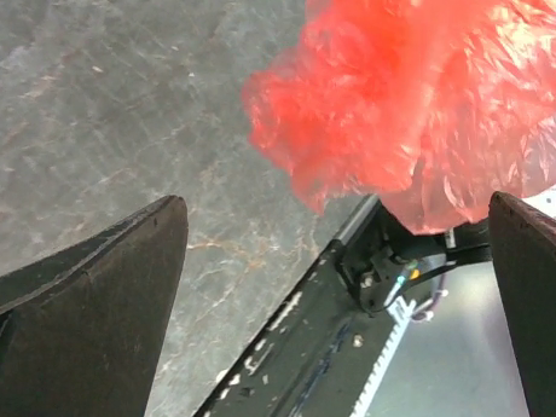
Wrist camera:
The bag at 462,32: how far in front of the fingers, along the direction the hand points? 6 cm.
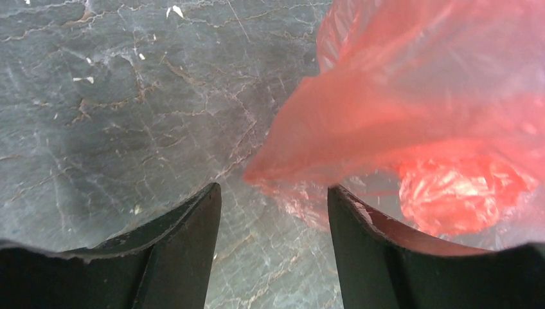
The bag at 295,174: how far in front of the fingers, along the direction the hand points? 1 cm.
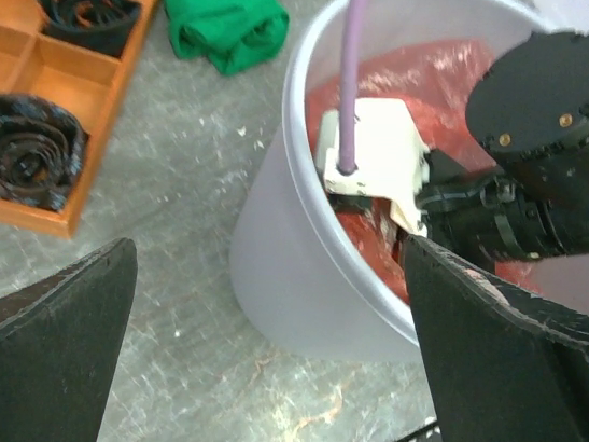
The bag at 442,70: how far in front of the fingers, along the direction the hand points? 18 cm.
